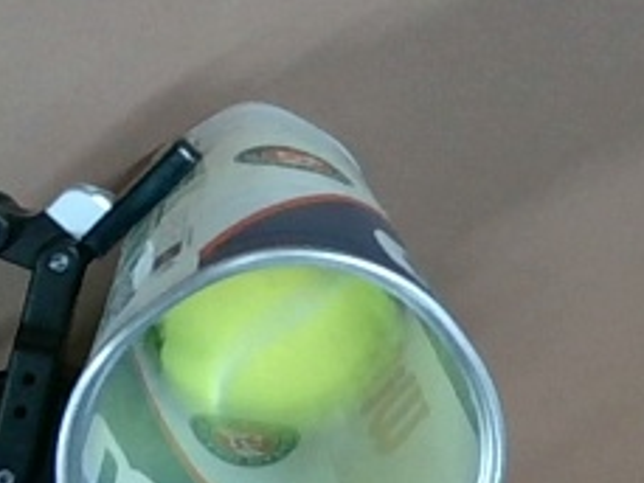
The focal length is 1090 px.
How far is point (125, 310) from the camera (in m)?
0.203
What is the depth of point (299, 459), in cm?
25.0
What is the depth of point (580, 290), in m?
0.417
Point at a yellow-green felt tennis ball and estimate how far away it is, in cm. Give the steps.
Position in the image: (277, 343)
Endpoints: (158, 346), (397, 346)
Size in pixels = 397 - 158 = 239 px
Actual size ~ 5.4 cm
Distance = focal length * actual size / size in pixels = 1090 * 5.4 / 239 = 24.6 cm
